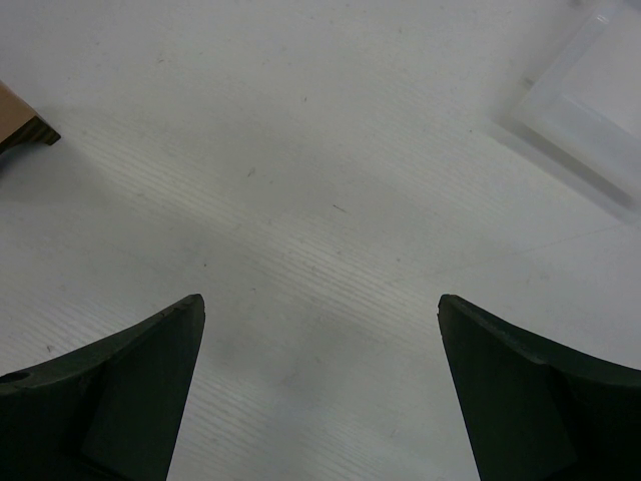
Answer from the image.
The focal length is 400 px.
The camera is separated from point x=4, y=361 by 8.6 inches.
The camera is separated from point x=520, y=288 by 10.4 inches.
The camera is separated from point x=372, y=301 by 9.8 inches.
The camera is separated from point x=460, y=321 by 4.9 inches.
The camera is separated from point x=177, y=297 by 9.2 inches.
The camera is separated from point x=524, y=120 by 10.2 inches.
